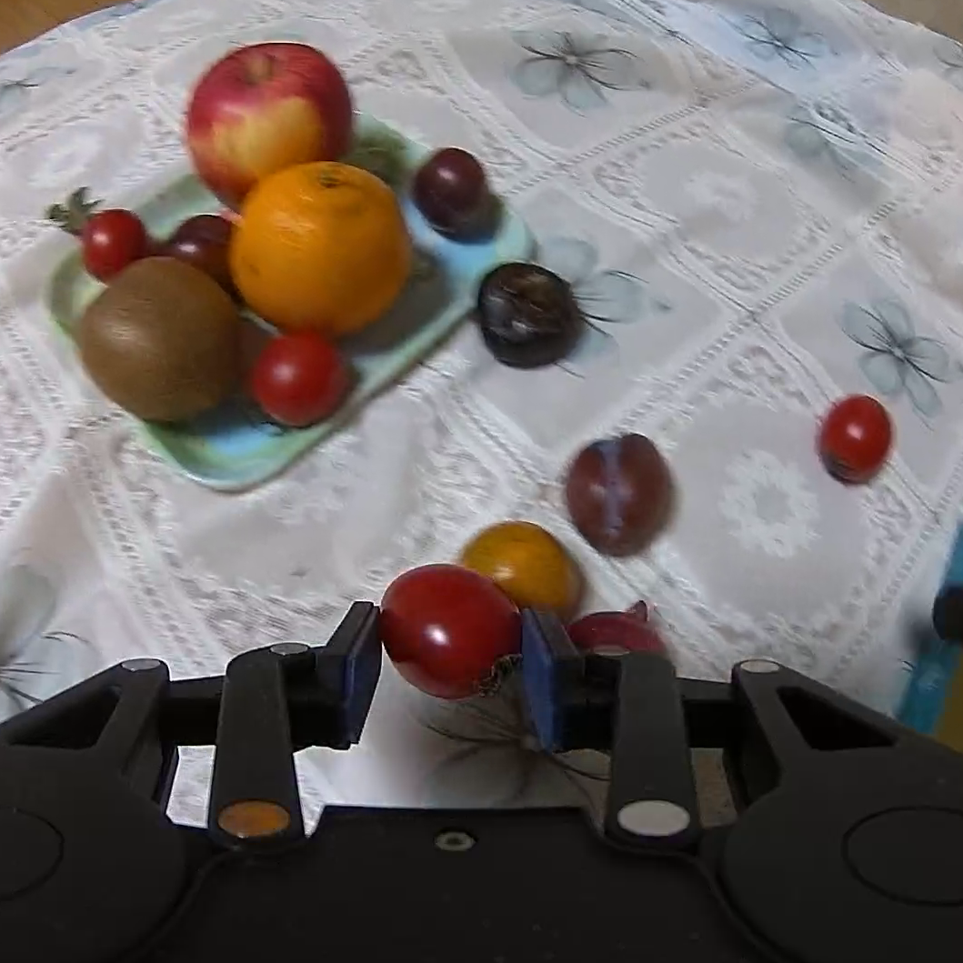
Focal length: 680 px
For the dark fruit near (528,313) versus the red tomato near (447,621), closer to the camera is the red tomato.
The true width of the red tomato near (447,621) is 31 millimeters.
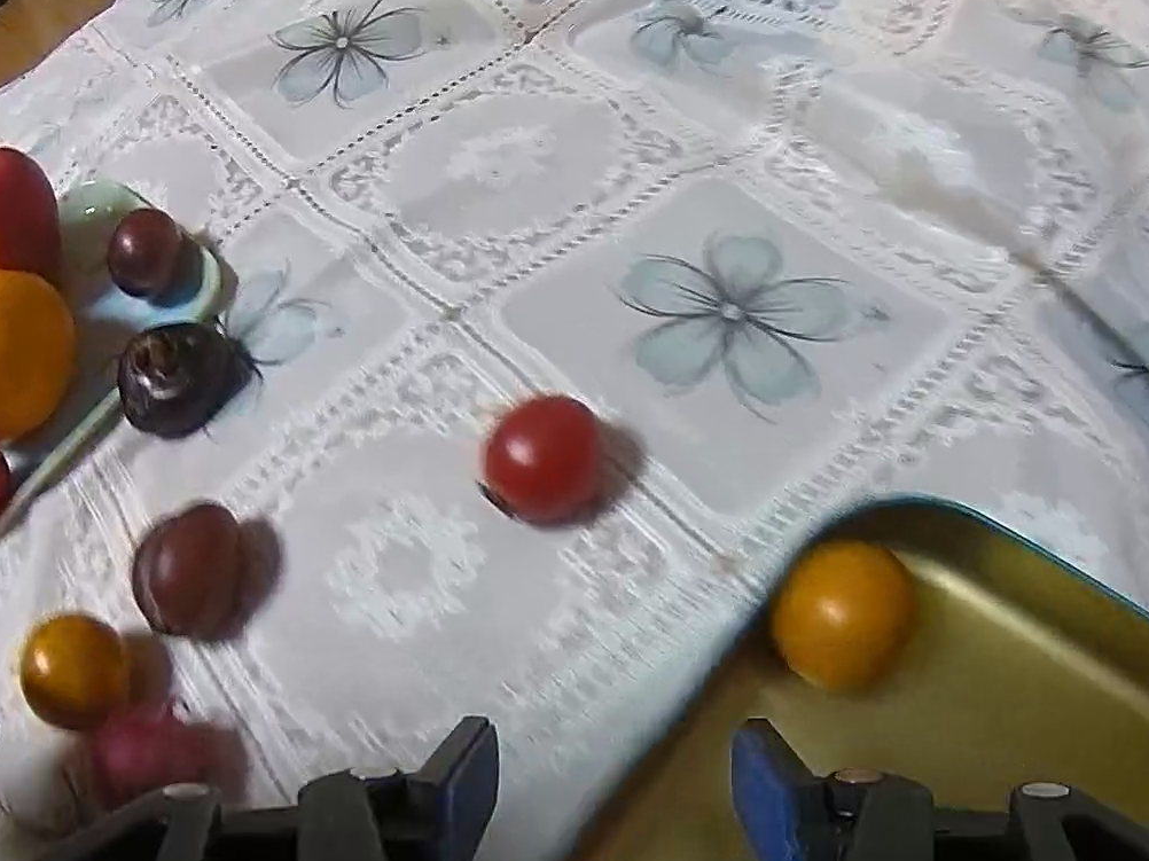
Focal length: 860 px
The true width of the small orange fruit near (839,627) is 34 millimeters.
